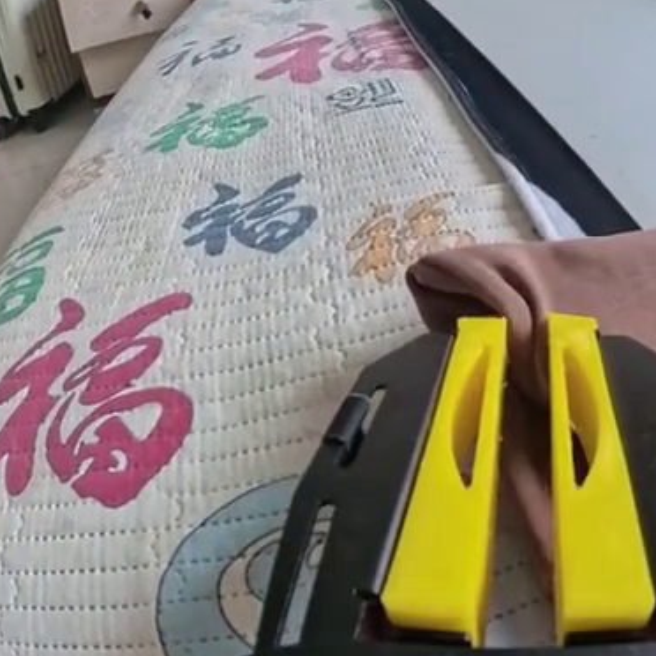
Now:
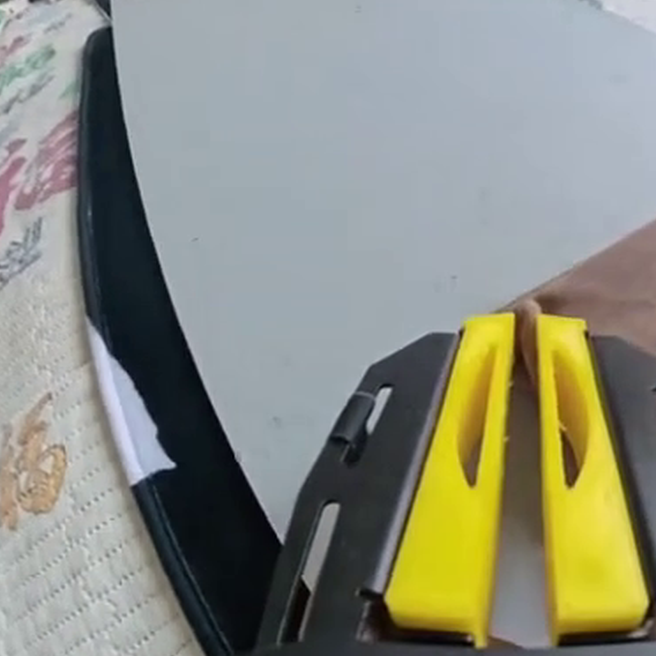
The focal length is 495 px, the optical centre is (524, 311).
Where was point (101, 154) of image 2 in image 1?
[448, 54]
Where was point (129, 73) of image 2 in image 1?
[449, 11]
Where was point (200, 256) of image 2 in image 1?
[603, 150]
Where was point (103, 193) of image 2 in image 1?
[471, 81]
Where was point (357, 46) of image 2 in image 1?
out of view
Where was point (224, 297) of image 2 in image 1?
[637, 181]
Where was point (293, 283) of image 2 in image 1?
out of view
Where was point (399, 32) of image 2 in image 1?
out of view
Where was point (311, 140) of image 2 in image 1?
out of view
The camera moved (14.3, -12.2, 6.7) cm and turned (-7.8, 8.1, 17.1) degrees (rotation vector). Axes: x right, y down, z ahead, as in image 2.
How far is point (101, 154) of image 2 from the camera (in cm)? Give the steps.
Same point in image 1: (448, 54)
Lens distortion: too large to triangulate
Estimated depth ~ 29.6 cm
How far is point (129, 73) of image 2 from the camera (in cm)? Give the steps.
Same point in image 1: (449, 11)
Lens distortion: too large to triangulate
Estimated depth ~ 38.4 cm
